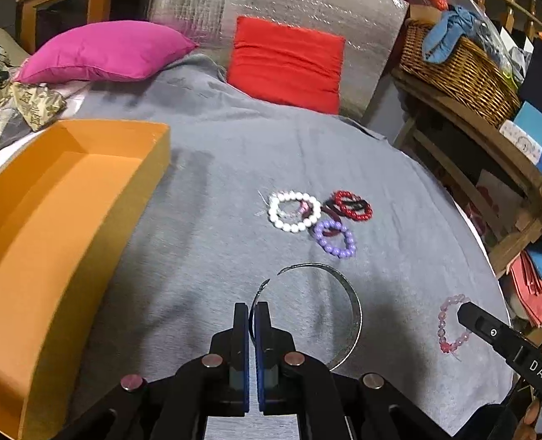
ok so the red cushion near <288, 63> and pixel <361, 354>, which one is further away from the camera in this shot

red cushion near <288, 63>

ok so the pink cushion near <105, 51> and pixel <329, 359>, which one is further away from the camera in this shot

pink cushion near <105, 51>

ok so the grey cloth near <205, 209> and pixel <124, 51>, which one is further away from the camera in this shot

pixel <124, 51>

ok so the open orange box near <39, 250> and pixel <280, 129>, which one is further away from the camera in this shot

pixel <280, 129>

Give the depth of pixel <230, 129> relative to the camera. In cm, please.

46.9

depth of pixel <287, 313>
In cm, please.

22.4

